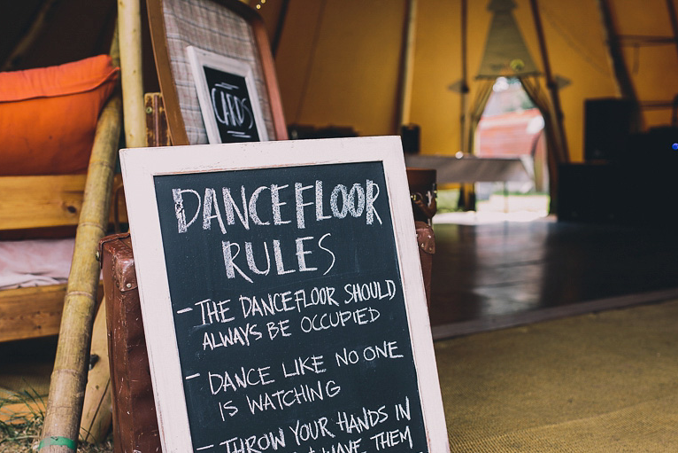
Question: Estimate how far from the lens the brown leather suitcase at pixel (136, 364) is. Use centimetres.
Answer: It's about 190.3 cm away.

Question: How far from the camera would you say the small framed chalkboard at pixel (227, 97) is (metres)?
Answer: Roughly 2.440 m.

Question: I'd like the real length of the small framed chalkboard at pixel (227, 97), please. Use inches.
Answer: It's 10.8 in long.

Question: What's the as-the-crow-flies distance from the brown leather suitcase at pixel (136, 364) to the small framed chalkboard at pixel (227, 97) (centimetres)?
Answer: It's about 82.3 cm.

